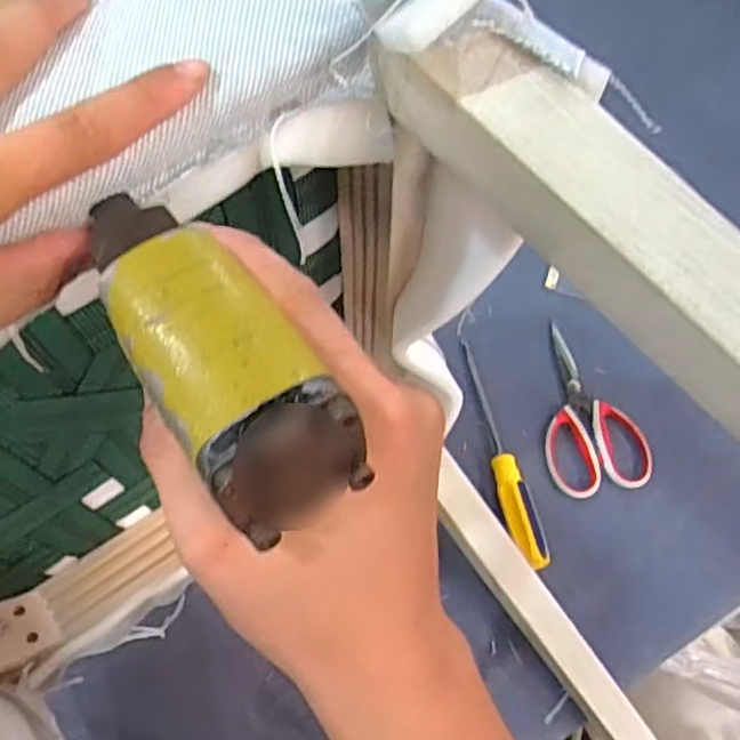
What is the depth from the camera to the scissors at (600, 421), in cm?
77.9
